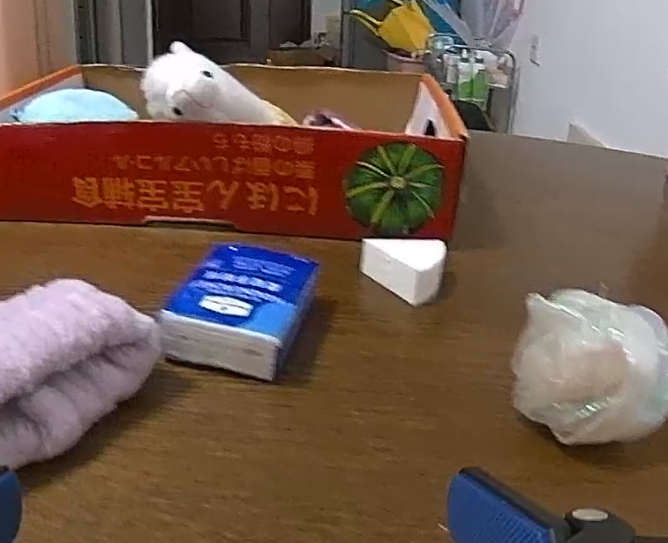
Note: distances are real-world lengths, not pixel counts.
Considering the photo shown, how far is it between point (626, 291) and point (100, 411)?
303 millimetres

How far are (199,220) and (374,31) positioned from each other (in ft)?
8.396

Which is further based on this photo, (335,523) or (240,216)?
(240,216)

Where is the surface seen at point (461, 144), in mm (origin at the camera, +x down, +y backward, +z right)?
(-72, -367, 73)

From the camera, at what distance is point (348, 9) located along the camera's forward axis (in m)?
2.924

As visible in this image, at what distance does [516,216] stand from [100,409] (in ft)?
1.091

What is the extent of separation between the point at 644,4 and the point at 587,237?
95.4 cm

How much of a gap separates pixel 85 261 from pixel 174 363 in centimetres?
11.9

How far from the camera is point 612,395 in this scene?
0.216m

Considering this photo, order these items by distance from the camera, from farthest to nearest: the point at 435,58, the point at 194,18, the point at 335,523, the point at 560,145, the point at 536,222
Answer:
the point at 194,18 > the point at 435,58 > the point at 560,145 > the point at 536,222 > the point at 335,523

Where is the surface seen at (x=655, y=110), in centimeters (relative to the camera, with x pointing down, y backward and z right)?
(-30.6, -111.1, 61.3)

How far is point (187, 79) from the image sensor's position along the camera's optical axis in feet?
1.144

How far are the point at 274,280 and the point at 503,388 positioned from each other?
0.112 metres

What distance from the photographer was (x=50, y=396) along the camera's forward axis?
0.684ft

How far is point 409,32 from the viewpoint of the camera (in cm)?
255.2

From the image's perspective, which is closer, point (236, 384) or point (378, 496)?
point (378, 496)

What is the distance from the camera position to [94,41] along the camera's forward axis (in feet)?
11.843

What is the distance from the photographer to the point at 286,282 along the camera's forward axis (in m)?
0.293

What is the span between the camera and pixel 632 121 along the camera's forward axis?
121.0 cm

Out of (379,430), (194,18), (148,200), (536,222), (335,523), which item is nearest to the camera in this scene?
(335,523)

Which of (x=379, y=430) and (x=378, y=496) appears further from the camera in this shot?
(x=379, y=430)

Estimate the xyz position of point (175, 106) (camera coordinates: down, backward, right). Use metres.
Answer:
(-0.094, -0.355, -0.087)

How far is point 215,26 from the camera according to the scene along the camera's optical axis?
4549 mm
